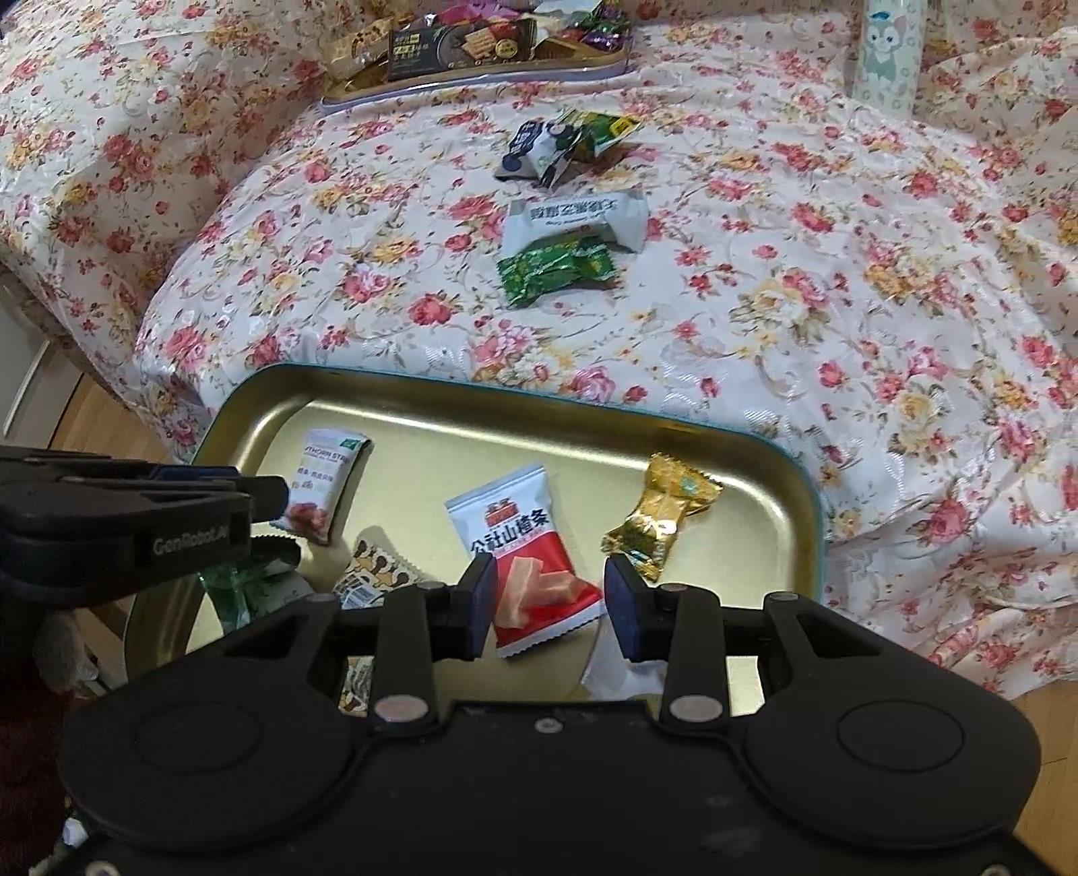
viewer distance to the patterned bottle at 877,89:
0.31 meters
